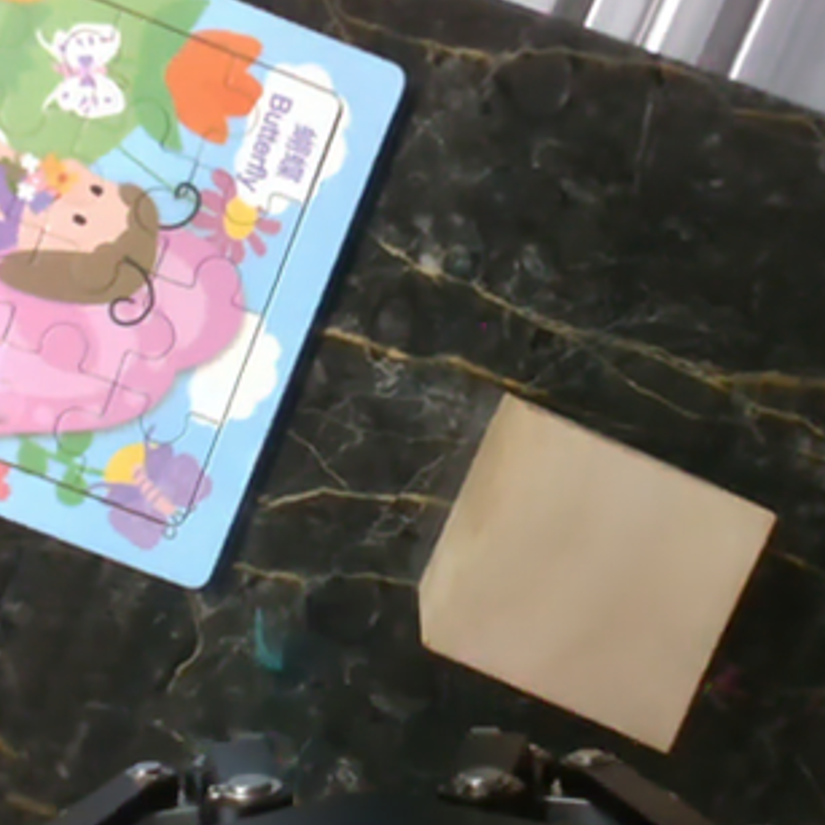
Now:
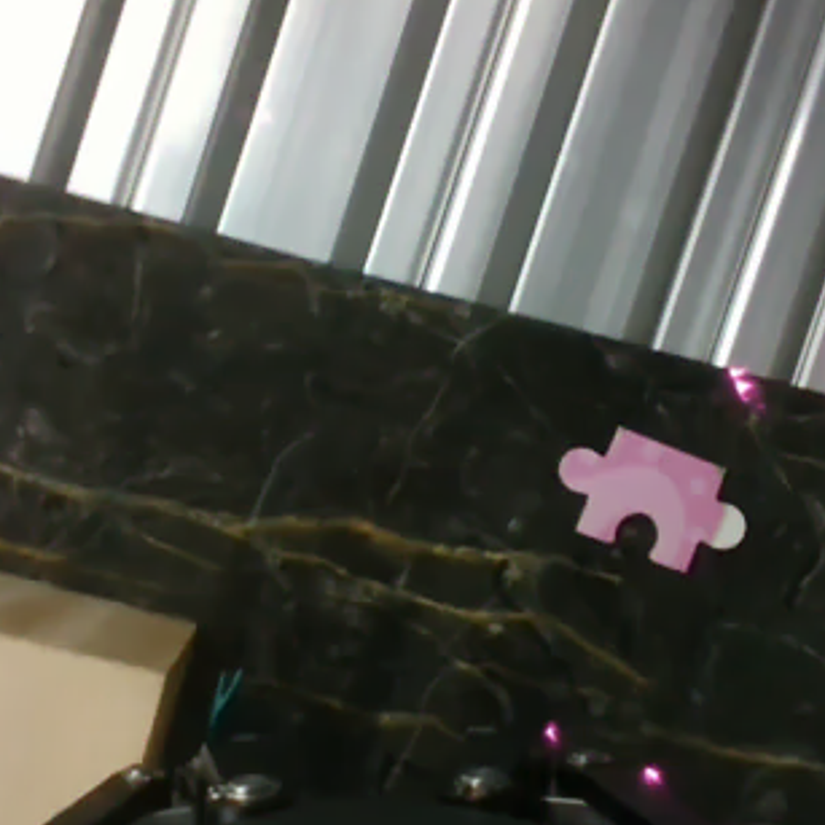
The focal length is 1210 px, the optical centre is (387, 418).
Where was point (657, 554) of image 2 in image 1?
out of view
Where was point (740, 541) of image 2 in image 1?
out of view
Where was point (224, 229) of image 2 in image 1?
[737, 76]
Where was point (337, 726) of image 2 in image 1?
[797, 582]
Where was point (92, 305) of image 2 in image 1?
[600, 144]
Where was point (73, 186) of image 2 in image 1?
[592, 22]
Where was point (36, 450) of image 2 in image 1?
[529, 285]
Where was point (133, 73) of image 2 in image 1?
out of view
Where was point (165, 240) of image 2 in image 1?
[678, 83]
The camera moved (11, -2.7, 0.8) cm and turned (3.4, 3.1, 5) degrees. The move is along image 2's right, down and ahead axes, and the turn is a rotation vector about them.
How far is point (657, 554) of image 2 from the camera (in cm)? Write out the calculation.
Same point in image 1: out of view, so can't triangulate
Depth by eye ≈ 32.4 cm
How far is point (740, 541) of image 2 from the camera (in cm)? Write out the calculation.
Same point in image 1: out of view, so can't triangulate
Depth by eye ≈ 32.6 cm
